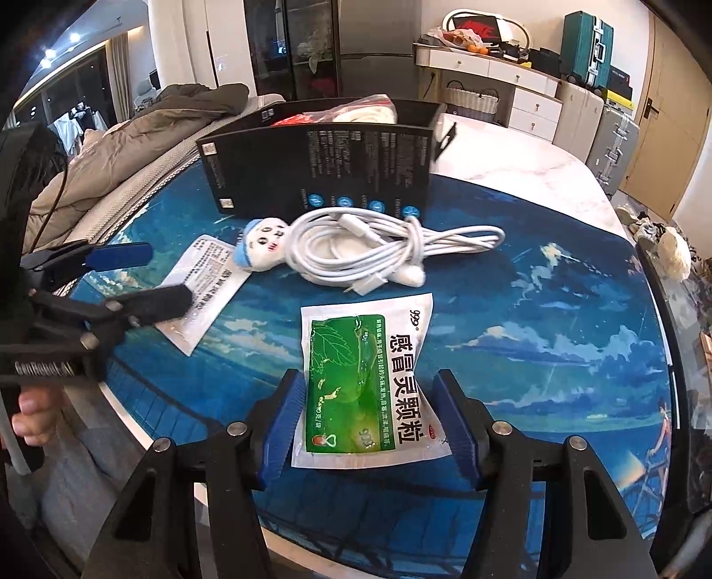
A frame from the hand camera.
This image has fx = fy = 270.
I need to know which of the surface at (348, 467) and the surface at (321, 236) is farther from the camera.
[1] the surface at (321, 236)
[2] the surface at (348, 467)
[1]
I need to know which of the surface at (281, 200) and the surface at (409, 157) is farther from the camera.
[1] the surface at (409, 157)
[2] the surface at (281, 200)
[2]
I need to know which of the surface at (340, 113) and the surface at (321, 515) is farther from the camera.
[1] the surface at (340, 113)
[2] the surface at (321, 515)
[1]
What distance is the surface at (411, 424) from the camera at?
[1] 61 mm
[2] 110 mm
[2]
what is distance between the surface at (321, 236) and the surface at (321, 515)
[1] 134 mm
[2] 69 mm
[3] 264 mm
[1]
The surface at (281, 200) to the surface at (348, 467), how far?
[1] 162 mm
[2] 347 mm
[1]
